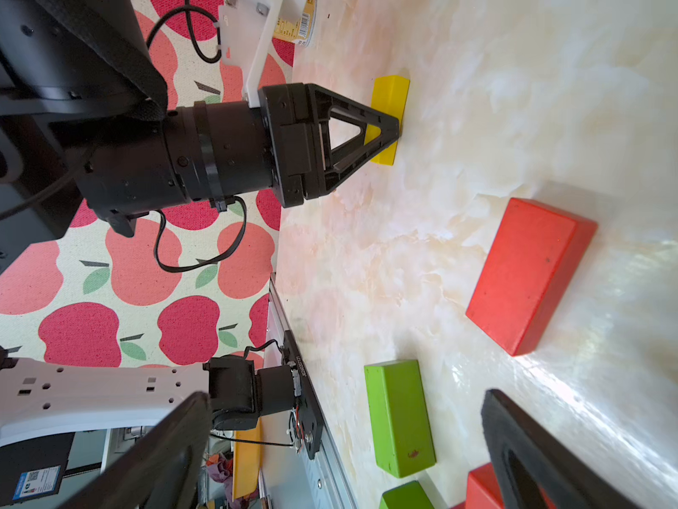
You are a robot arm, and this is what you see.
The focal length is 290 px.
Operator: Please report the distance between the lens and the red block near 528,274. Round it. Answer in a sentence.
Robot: Along the camera's viewing axis, the red block near 528,274 is 12 cm out.
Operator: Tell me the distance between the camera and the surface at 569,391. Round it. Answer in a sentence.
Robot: The camera sees the surface at 569,391 at a depth of 12 cm.
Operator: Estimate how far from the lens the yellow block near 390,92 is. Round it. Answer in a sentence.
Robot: Relative to the camera, the yellow block near 390,92 sits at a depth of 21 cm.
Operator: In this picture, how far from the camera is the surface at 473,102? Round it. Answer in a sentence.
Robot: From the lens, the surface at 473,102 is about 16 cm away.
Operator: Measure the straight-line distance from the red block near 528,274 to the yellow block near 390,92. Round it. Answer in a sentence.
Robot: The red block near 528,274 and the yellow block near 390,92 sit about 16 cm from each other.
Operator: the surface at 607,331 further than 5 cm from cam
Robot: Yes.
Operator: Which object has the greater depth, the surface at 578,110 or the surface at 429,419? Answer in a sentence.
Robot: Looking at the surface at 578,110 and the surface at 429,419, the one further back is the surface at 429,419.
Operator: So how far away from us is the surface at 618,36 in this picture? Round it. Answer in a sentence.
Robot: The range from the camera to the surface at 618,36 is 10 cm.
